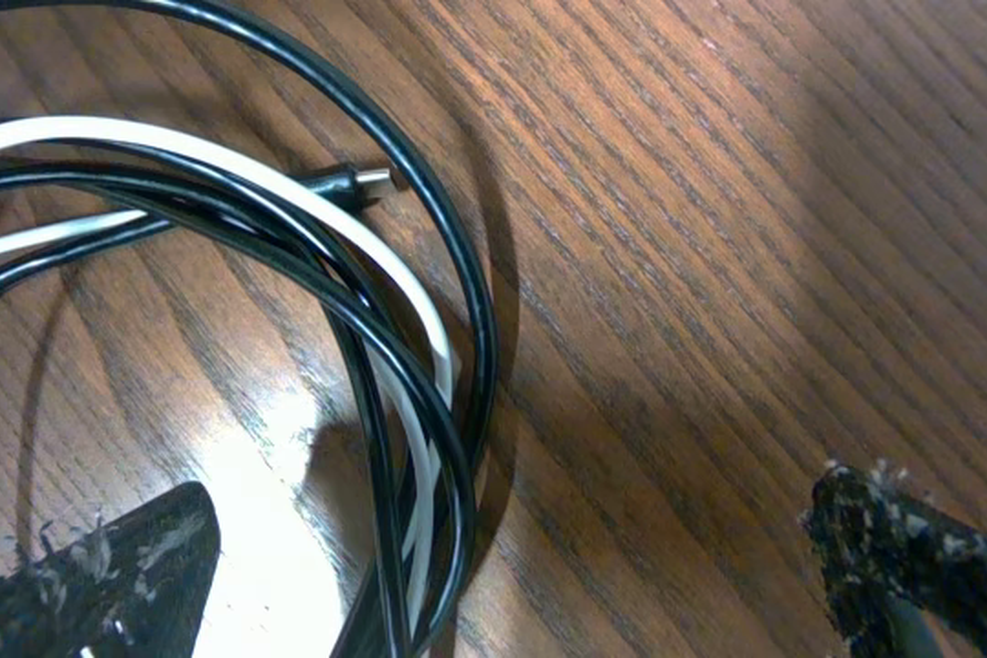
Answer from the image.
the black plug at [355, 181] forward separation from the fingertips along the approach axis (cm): 4.7
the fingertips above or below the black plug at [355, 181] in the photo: below
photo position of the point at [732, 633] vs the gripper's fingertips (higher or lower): lower
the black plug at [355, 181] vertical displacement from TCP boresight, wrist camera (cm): up: 4.8
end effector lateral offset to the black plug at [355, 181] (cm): left: 2.9
